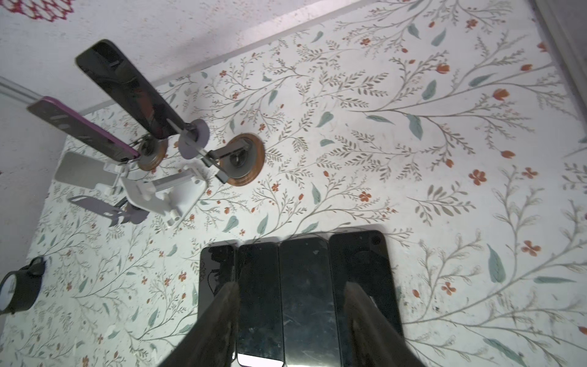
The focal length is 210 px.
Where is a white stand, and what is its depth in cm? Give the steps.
Location: (182, 187)
Edges: (162, 178), (172, 226)
Span in pixels = sqrt((172 - 162)**2 + (226 - 178)**2) = 49 px
Actual span ~ 8.7 cm
Distance from the camera = focal length * actual span / span in pixels = 210 * 8.7 / 49 = 37.3 cm
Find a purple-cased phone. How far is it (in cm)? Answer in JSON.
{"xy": [70, 124], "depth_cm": 34.7}
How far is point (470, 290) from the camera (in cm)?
21.7
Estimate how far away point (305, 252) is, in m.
0.281
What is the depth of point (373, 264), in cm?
24.7
